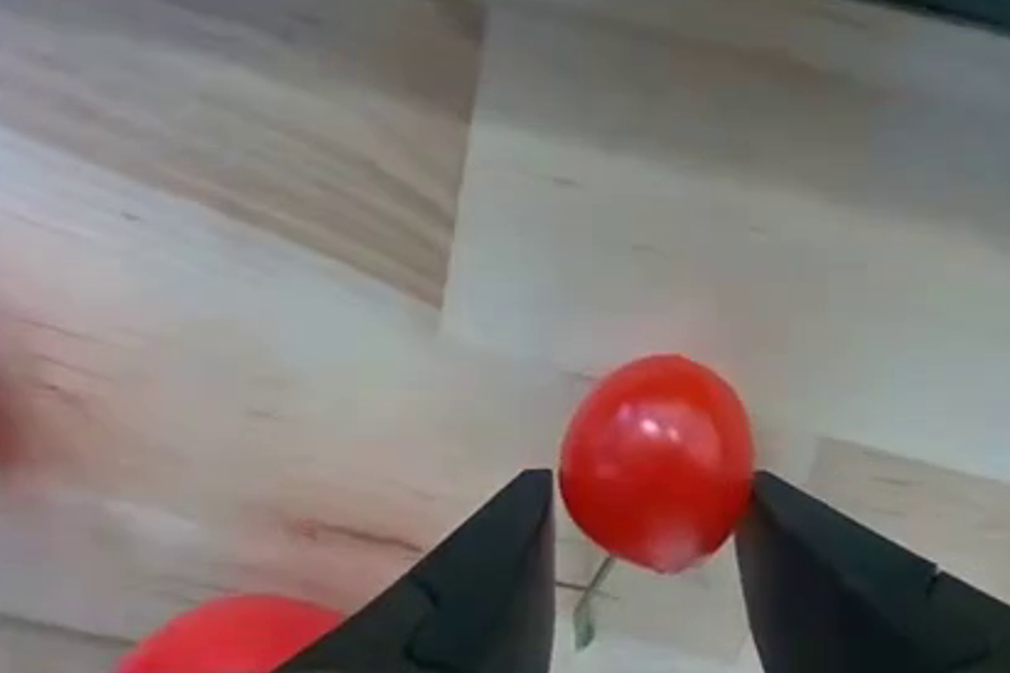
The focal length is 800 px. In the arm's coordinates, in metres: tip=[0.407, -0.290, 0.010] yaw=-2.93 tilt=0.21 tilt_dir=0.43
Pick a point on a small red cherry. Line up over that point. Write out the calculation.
Small red cherry: pixel (652, 462)
Going straight down, the gripper lands at: (664, 502)
Offset right in the picture ≈ -0.001 m
Offset up in the picture ≈ 0.010 m
Picture right, in the arm's axes = (cos(yaw), sin(yaw)) = (cos(-2.93), sin(-2.93)) = (-0.978, -0.210)
Picture up, in the arm's axes = (-sin(yaw), cos(yaw)) = (0.210, -0.978)
Move = offset right × picture right + offset up × picture up = -0.001 × (-0.978, -0.210) + 0.010 × (0.210, -0.978) = (0.003, -0.010) m
Goal = tip + move = (0.407, -0.290) + (0.003, -0.010) = (0.410, -0.300) m
Distance to move = √(0.003² + (-0.010)²) = 0.010 m
Lined up before moving (within 0.02 m)? 0.010 < 0.02, so yes
